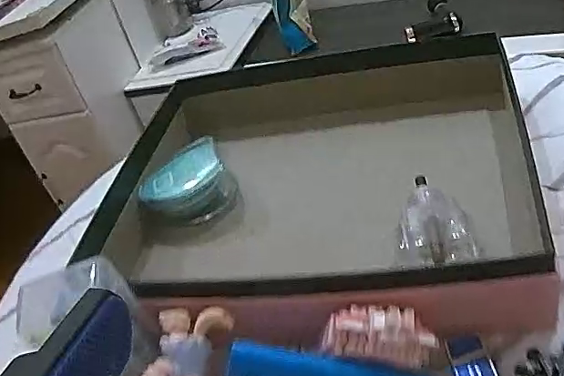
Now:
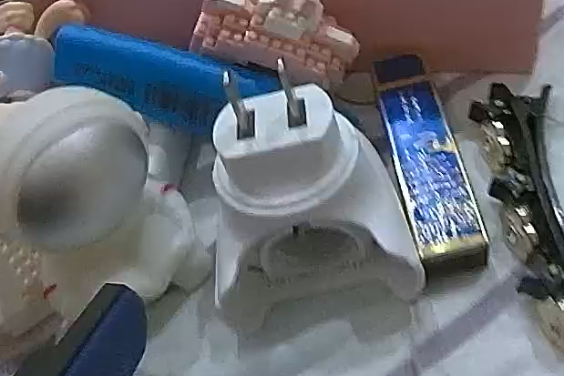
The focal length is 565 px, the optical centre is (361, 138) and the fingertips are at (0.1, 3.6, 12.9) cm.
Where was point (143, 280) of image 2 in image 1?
out of view
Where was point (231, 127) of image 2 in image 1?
out of view
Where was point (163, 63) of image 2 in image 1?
[311, 368]
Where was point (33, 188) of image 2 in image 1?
out of view
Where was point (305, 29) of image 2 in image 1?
[405, 340]
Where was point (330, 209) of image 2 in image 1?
out of view
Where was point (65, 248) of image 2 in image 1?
out of view
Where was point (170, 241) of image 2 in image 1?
out of view
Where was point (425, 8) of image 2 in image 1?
[480, 306]
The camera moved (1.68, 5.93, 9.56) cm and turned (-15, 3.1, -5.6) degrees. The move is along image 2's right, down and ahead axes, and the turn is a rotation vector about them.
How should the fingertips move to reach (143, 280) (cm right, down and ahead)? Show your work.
Match in image 1: out of view, so can't triangulate
Depth ≈ 14.0 cm
Right of the camera ≈ -5.9 cm
Down from the camera ≈ 3.8 cm
Offset = (right, down, depth) - fingertips = (-5.9, 3.8, 14.0) - (0.1, 3.6, 12.9) = (-6.0, 0.2, 1.1) cm
Between the fingers? no
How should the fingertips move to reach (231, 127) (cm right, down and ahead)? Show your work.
Match in image 1: out of view, so can't triangulate
Depth ≈ 13.2 cm
Right of the camera = (x - centre x) × depth / focal length = (231 - 361) × 13.2 / 565 = -3.0 cm
Down from the camera = (y - centre y) × depth / focal length = (127 - 138) × 13.2 / 565 = -0.3 cm
Offset = (right, down, depth) - fingertips = (-3.0, -0.3, 13.2) - (0.1, 3.6, 12.9) = (-3.1, -3.9, 0.3) cm
Between the fingers? no
